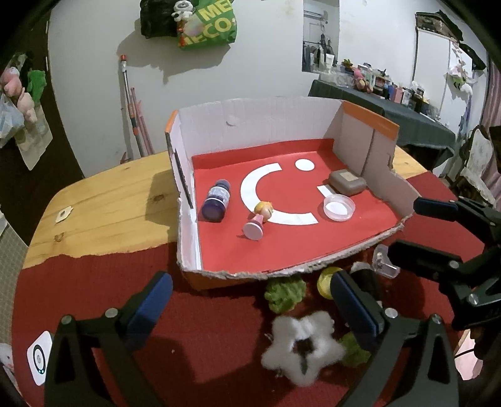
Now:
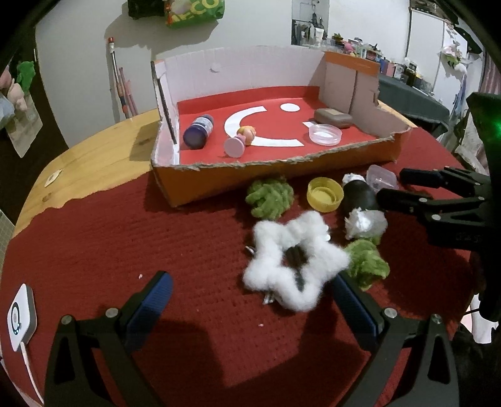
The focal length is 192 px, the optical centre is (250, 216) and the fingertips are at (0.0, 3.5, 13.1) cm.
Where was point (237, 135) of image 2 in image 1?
[255, 217]
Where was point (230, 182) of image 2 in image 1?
[251, 280]
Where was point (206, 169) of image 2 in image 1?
[232, 279]
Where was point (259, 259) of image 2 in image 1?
[274, 347]
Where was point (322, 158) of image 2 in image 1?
[335, 259]
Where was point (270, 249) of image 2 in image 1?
[283, 341]
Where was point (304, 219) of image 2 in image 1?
[315, 318]
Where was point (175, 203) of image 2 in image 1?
[198, 288]
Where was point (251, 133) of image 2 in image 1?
[268, 212]
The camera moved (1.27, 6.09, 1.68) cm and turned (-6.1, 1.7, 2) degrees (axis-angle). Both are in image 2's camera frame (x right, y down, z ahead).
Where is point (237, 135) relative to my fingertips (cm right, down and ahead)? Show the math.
Match in image 1: (255, 217)
Lens distortion: too large to triangulate
Estimated depth ~ 18.1 cm
Right of the camera ~ -1.3 cm
Down from the camera ~ -8.2 cm
From the fingertips = (right, down, depth) - fingertips = (-1.3, -8.2, 18.1) - (0.0, 3.5, 13.1) = (-1.3, -11.7, 5.0) cm
Between the fingers? no
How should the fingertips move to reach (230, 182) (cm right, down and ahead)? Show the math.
Match in image 1: (251, 280)
Lens distortion: small
Without the rotation = (251, 280) rotated by (6.1, -1.7, -2) degrees = (247, 258)
Shift in y = 258 - 182 = 76 px
Pixels from centre = 258 - 216 = 42 px
Depth = (focal length * move down - pixels from centre * move ahead) / shift = (192 * 6.09 - 42 * 1.68) / 76 = (1169.28 - 70.56) / 76 = 1098.72 / 76 = 14.5 cm
Right of the camera = (x - centre x) * depth / focal length = (230 - 250) * 14.5 / 192 = -1.5 cm
Down from the camera = (y - centre y) * depth / focal length = (182 - 216) * 14.5 / 192 = -2.6 cm
From the fingertips = (right, down, depth) - fingertips = (-1.5, -2.6, 14.5) - (0.0, 3.5, 13.1) = (-1.5, -6.1, 1.4) cm
Between the fingers? no
